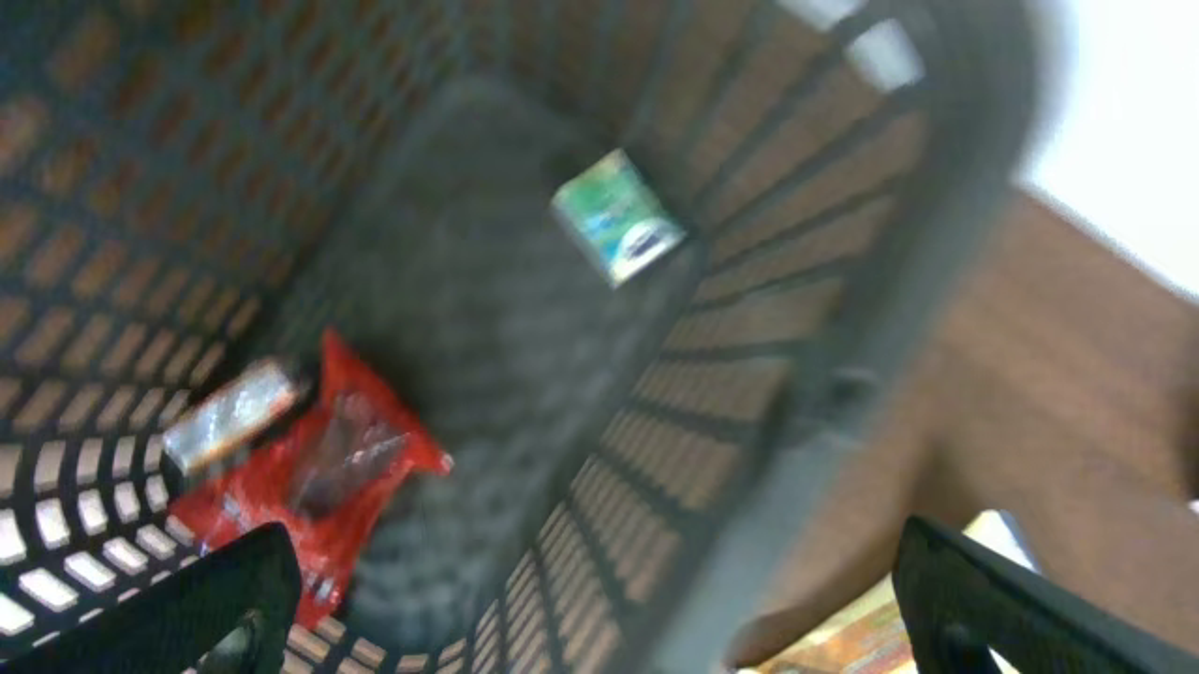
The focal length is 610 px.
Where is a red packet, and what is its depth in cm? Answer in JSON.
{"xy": [244, 502], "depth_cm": 35.6}
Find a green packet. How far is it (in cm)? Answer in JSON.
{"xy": [609, 208], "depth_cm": 40.3}
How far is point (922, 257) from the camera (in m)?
0.180
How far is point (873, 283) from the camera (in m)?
0.188
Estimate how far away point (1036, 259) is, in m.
0.488
